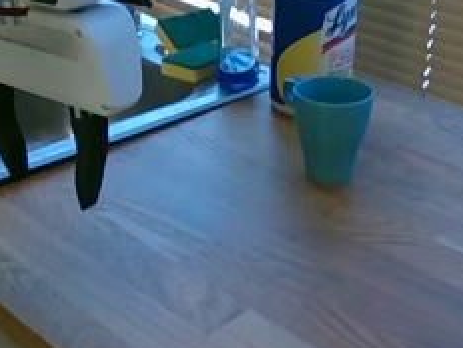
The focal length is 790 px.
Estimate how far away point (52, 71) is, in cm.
58.6
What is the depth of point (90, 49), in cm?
54.4
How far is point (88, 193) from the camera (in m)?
0.648
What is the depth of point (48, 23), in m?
0.553
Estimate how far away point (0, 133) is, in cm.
67.3
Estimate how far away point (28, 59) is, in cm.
59.7
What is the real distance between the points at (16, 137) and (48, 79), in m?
0.109
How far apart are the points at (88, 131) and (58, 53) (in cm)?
6.5
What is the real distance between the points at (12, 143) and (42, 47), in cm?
12.6
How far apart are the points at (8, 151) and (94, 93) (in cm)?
15.1
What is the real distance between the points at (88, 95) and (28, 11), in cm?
7.1
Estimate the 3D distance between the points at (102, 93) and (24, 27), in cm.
8.7
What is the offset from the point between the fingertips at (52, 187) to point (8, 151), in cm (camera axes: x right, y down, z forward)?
-3.8, -3.1, -0.1
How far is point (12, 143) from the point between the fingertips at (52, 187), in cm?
5.1
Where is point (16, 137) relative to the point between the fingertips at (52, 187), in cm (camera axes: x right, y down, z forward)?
-3.2, -4.3, 0.2
